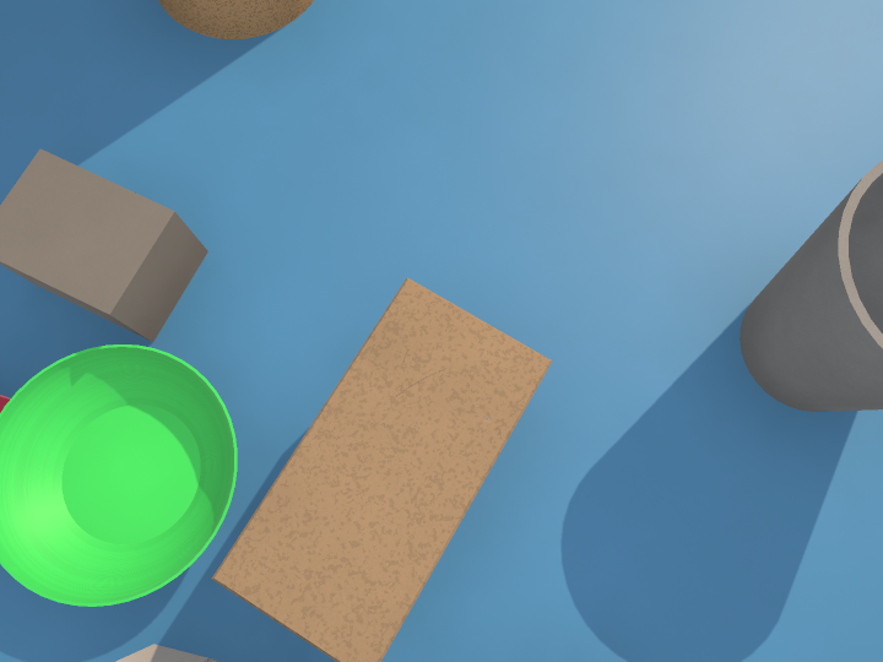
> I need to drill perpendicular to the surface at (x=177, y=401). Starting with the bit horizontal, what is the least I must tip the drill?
About 53°.
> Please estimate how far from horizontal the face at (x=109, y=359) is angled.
About 56°.
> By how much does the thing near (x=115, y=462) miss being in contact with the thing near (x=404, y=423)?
About 0.6 inches.
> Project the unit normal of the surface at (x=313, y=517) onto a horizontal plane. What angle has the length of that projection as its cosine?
About 90°.
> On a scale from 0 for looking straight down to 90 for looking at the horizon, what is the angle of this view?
About 15°.
